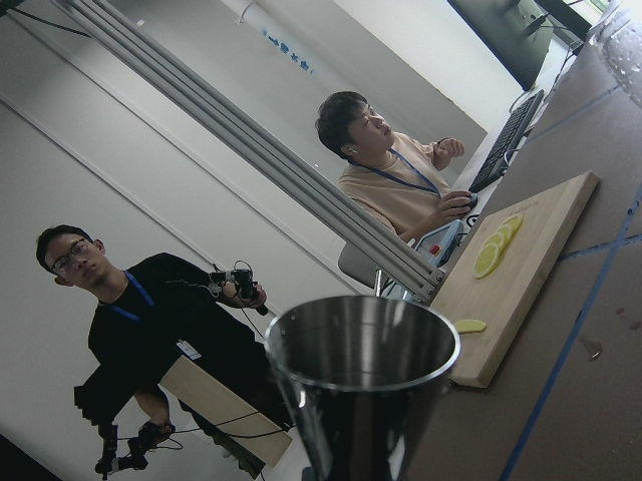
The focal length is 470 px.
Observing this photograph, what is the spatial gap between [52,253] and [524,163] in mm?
1522

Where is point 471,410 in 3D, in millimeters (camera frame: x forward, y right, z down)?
(514, 166, 185)

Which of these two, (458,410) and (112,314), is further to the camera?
(112,314)

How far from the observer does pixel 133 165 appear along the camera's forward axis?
2.623 meters

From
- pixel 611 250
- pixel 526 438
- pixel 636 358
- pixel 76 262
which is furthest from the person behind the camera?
pixel 76 262

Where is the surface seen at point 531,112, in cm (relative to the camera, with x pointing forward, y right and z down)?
(147.4, 66.3, -41.3)

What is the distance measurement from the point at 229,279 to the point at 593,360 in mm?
1110

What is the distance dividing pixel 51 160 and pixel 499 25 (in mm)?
2335

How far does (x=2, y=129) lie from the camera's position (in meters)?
2.486

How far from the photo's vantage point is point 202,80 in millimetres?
810

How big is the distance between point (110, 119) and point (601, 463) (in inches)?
111.17

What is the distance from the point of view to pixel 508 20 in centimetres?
121.2

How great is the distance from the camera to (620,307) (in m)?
0.428

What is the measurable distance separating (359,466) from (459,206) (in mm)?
1293

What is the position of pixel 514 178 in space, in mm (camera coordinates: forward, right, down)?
(902, 372, -124)

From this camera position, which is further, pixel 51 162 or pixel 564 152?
pixel 51 162

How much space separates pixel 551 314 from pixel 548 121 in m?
0.597

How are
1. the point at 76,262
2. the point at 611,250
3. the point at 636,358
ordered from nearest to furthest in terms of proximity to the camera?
the point at 636,358, the point at 611,250, the point at 76,262

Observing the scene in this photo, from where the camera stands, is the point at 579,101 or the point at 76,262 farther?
the point at 76,262

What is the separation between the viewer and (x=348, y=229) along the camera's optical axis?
82.4 cm

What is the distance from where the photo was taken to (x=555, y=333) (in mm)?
482

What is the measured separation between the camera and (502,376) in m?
0.511

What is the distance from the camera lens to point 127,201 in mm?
2575
